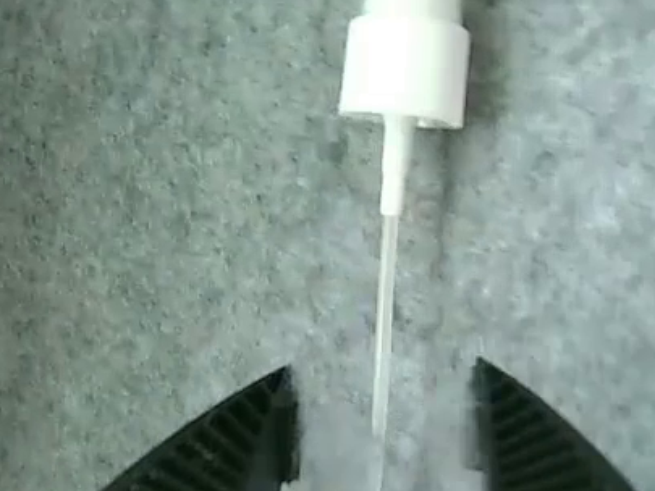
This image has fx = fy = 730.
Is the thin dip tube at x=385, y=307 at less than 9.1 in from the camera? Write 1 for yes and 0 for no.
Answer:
1
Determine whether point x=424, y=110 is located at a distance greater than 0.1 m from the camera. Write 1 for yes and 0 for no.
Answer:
1
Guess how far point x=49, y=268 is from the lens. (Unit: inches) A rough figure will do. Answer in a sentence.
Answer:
The distance from the camera to point x=49, y=268 is 9 in.
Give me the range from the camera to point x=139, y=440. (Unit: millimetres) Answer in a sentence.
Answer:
From the lens, point x=139, y=440 is about 210 mm away.
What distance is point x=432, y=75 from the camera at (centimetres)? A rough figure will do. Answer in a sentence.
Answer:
The distance from the camera to point x=432, y=75 is 13 cm.
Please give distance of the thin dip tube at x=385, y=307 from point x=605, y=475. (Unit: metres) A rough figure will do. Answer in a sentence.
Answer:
The direct distance between the thin dip tube at x=385, y=307 and point x=605, y=475 works out to 0.07 m.
